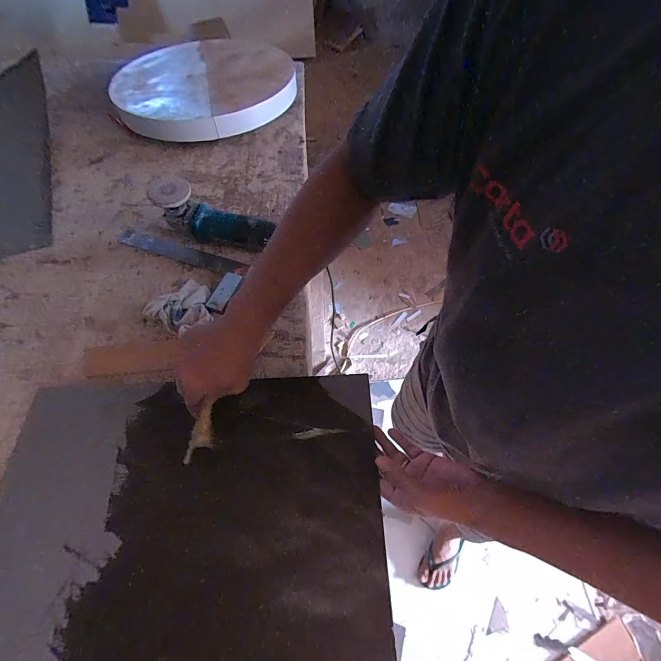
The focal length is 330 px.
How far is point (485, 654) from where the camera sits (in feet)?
3.220

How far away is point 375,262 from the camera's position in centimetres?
172.6

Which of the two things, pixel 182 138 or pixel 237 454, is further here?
pixel 182 138

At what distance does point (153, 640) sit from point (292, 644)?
157 mm

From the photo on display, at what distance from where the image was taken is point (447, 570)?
103.5 cm

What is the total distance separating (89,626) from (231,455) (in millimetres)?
228

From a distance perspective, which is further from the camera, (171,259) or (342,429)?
(171,259)

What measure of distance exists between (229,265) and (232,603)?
551mm

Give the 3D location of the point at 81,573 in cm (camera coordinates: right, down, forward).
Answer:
(-30.1, 29.4, 39.9)

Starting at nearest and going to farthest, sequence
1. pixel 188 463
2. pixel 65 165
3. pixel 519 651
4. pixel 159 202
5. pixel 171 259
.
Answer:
pixel 188 463
pixel 159 202
pixel 171 259
pixel 65 165
pixel 519 651

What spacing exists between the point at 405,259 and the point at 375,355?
0.613m

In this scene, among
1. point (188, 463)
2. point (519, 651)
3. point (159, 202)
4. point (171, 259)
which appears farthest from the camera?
point (519, 651)

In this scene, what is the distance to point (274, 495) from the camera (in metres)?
0.443

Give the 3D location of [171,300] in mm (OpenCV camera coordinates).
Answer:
(-294, -56, 609)

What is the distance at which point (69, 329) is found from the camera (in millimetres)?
606

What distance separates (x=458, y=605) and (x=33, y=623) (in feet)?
3.723

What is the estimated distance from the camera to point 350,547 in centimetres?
40.7

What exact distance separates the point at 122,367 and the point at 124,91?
2.432 feet

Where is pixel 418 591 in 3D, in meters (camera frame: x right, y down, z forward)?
(0.282, 0.839, 1.062)

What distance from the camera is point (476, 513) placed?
1.215 feet

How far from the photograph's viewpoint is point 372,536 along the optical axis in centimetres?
41.1

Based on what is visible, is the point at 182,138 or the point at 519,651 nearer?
the point at 182,138

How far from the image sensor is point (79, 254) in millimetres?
685
